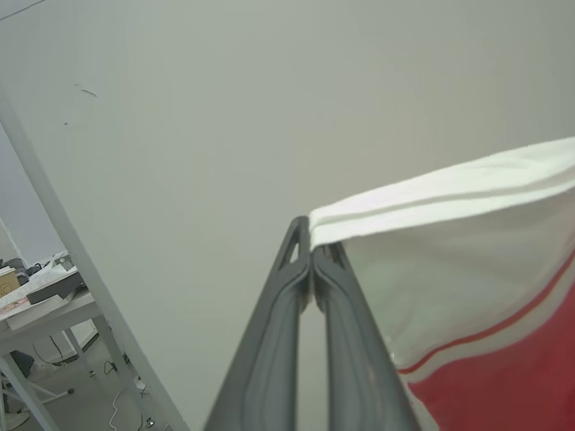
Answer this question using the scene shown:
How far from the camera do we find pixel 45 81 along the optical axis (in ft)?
0.90

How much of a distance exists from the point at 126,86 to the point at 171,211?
5.25 inches

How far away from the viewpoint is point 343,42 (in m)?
0.32

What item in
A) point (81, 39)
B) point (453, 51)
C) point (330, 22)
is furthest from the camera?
point (453, 51)

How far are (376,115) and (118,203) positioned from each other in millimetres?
302

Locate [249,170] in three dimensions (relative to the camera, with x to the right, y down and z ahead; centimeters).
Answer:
(-4.2, -5.0, 32.6)

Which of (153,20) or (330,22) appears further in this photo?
(330,22)

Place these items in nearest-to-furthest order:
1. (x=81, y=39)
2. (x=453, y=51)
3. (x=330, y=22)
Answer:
(x=81, y=39) < (x=330, y=22) < (x=453, y=51)

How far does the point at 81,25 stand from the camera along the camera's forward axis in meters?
0.27

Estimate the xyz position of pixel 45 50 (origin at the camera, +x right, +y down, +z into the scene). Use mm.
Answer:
(-235, -160, 273)

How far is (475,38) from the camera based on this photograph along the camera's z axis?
343 mm

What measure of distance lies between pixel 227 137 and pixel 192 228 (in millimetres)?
113

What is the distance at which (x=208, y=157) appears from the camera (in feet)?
1.00

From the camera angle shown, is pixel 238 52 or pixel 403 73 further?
pixel 403 73

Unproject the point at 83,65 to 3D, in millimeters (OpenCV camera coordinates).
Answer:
(-191, -141, 267)

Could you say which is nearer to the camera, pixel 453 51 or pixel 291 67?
pixel 291 67

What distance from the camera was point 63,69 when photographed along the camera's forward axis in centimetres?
26.8

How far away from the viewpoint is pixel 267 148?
322mm

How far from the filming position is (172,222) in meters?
0.33

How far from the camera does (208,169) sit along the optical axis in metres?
0.31

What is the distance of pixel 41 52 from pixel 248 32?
203mm

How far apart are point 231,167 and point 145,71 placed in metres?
0.13

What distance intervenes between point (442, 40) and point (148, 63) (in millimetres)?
338
